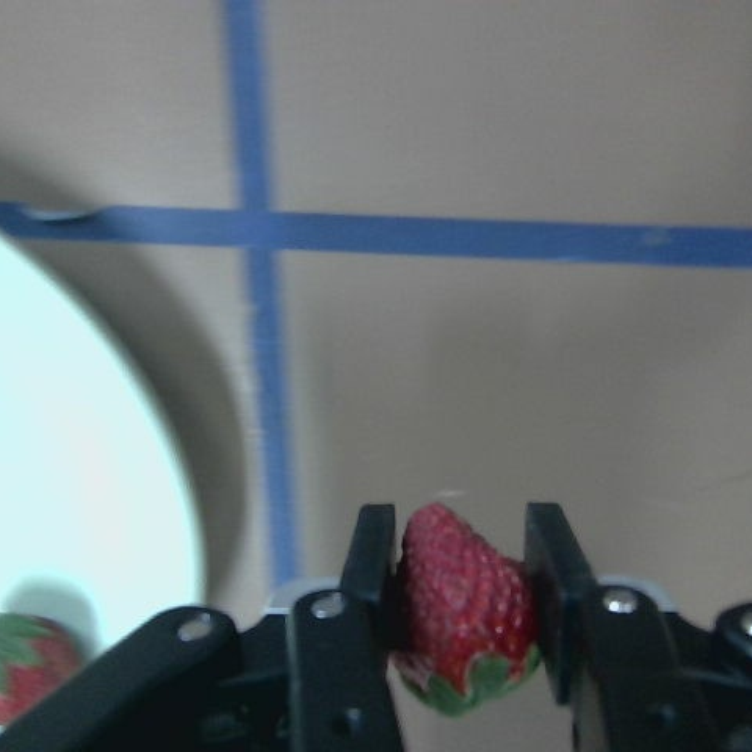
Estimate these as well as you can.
Operator: Does the strawberry at <469, 650> measure wider than 1.2cm across? (yes/no)
Robot: yes
Operator: How far back from the lens is the strawberry at <469, 650>? Reply in plain English.
Robot: As far as I can tell, the strawberry at <469, 650> is 12.0cm from the camera.
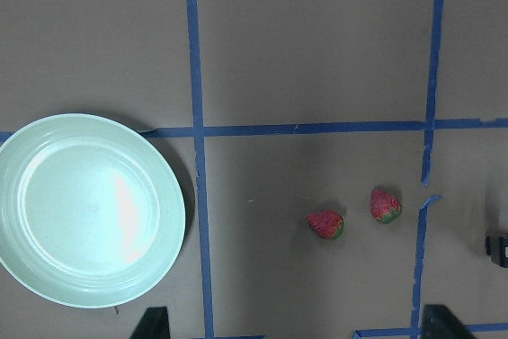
Operator: How far back from the lens is the strawberry at <325, 222>? Reply in plain English.
Robot: As far as I can tell, the strawberry at <325, 222> is 42.9cm from the camera.
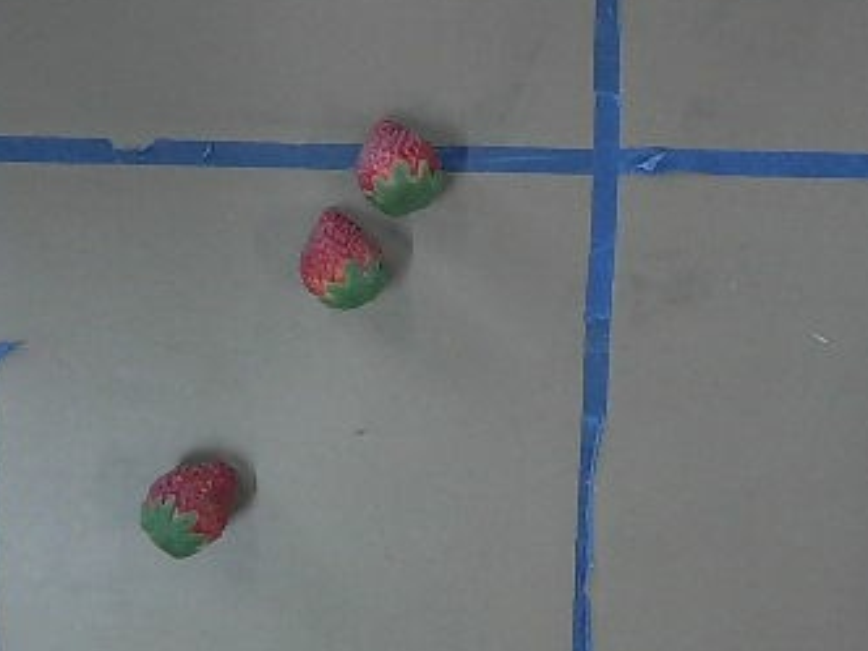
Operator: How far back from the lens is the strawberry at <398, 168>? Reply in plain English.
Robot: As far as I can tell, the strawberry at <398, 168> is 43.6cm from the camera.
